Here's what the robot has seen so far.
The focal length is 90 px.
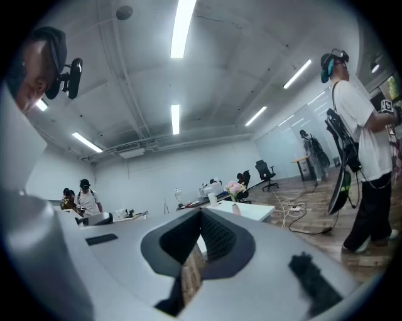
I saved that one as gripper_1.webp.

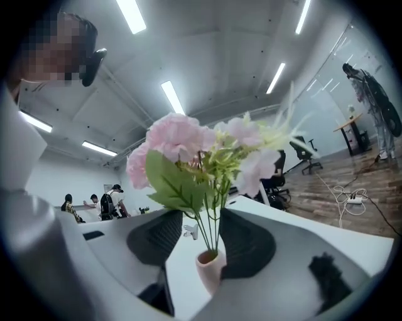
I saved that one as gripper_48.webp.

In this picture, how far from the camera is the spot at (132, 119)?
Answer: Around 2.40 m.
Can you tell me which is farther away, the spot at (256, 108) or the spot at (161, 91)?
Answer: The spot at (256, 108).
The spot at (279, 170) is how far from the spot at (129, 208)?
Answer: Around 5.54 m.
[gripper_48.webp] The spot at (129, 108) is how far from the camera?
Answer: Around 1.93 m.
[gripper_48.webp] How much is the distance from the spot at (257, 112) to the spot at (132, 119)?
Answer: Around 4.56 m.
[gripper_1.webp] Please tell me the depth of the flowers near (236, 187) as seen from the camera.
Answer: Around 0.62 m.
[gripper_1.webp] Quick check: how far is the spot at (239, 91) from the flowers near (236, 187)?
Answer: Around 3.81 m.
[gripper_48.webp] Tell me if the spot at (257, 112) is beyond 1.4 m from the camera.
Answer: Yes.
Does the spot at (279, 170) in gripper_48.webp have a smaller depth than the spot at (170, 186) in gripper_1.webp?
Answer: Yes.
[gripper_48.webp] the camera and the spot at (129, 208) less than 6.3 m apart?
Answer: Yes.
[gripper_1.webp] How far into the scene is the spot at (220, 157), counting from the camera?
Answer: Around 4.44 m.
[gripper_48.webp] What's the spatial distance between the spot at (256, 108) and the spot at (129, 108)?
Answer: Around 4.72 m.
